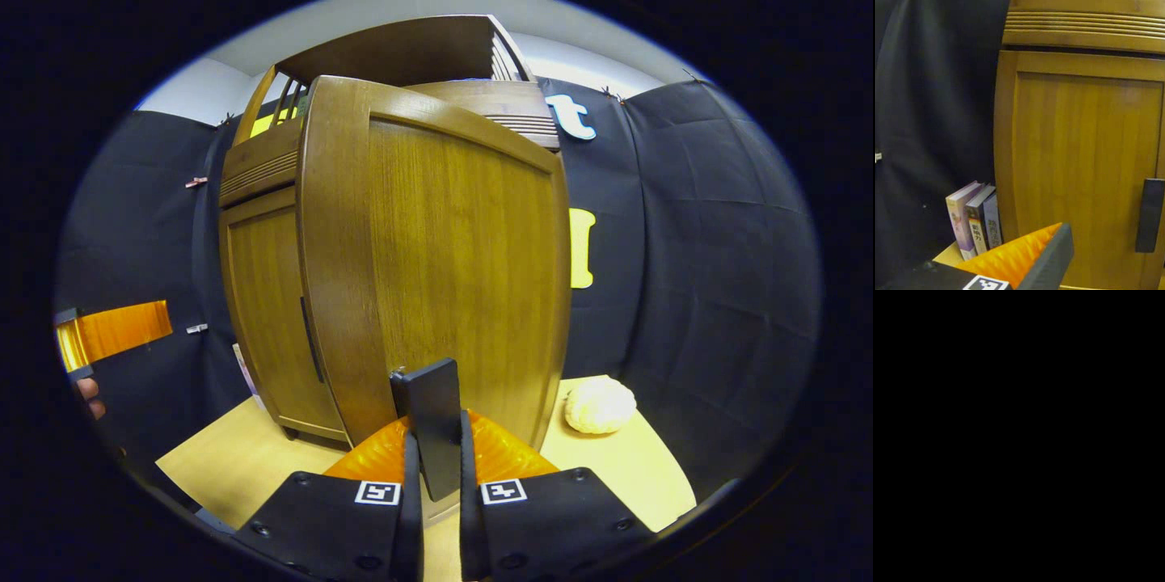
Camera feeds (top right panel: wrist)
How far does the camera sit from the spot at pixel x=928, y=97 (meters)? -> 0.929
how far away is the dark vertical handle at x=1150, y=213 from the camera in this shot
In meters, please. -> 0.338
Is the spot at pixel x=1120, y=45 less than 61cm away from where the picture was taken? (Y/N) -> Y
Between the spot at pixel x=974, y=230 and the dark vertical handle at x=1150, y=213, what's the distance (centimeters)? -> 44.9
